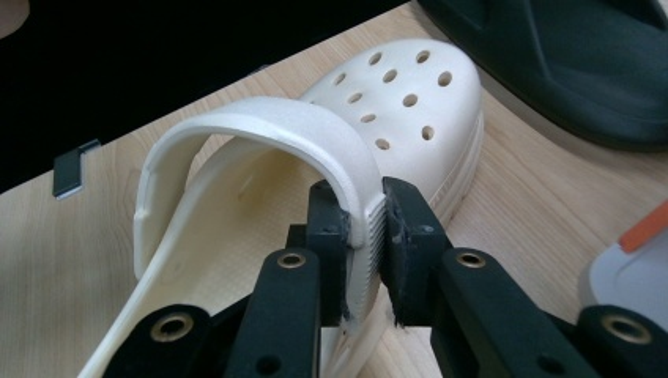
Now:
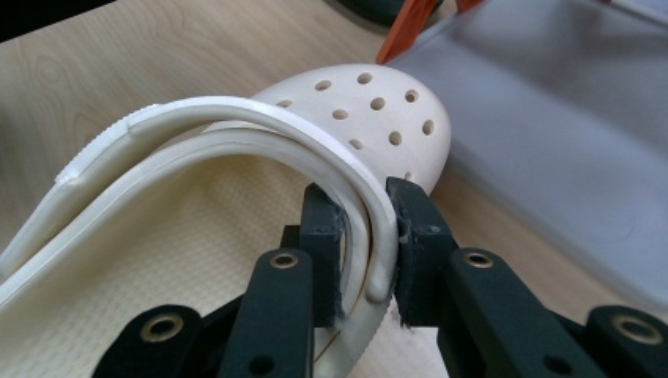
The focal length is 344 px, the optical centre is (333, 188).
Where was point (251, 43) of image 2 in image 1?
hidden
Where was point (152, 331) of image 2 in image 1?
on the gripper
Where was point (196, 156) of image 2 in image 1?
moved
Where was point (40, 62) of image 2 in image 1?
[131, 178]
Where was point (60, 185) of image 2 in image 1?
moved
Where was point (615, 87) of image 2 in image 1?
out of view
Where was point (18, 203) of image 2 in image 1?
out of view
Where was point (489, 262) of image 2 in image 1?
on the gripper
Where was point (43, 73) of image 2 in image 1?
[131, 196]
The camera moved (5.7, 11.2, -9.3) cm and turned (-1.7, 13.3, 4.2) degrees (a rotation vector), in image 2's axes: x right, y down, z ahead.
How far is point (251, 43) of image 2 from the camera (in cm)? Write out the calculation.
Same point in image 1: hidden, so can't triangulate
Depth by eye ≈ 31.0 cm
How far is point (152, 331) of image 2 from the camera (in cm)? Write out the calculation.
Same point in image 1: it moves with the camera, so can't triangulate
Depth by eye ≈ 5.6 cm
